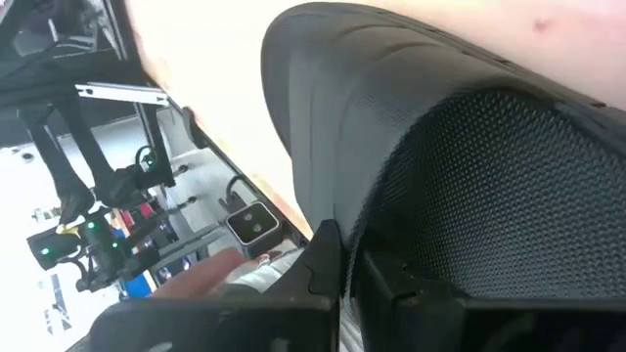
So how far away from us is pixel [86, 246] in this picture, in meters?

About 0.634 m.

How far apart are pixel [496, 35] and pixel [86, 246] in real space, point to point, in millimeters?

About 762 mm.

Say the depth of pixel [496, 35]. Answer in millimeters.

About 118 mm.

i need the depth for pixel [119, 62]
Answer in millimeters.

About 550 mm.

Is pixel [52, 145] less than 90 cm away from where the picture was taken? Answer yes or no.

Yes.

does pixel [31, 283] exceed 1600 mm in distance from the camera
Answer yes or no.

Yes.

